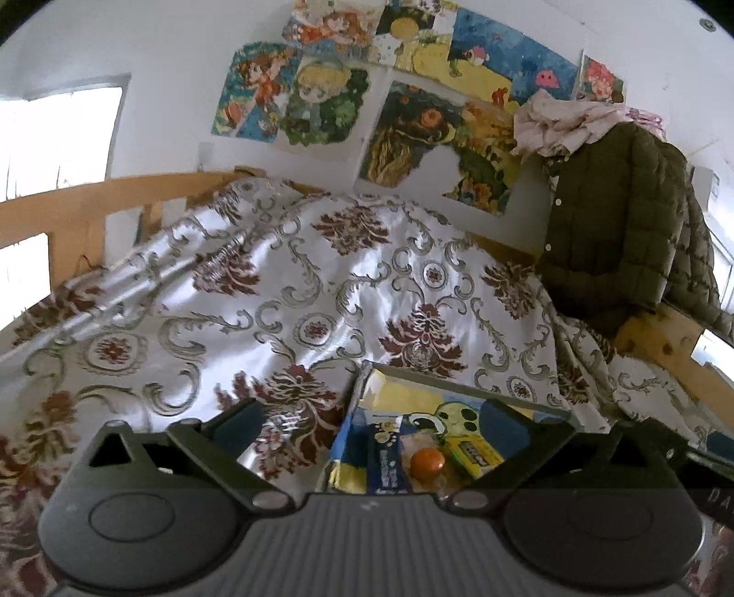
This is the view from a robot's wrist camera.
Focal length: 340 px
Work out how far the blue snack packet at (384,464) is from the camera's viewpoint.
That's 309 mm.
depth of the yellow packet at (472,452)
Maybe 342 mm.
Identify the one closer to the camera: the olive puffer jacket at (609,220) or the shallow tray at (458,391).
The shallow tray.
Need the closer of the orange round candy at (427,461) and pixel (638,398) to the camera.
The orange round candy at (427,461), by the look of it.
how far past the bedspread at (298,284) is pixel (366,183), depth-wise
Pixel (366,183) sits 510 mm further back.
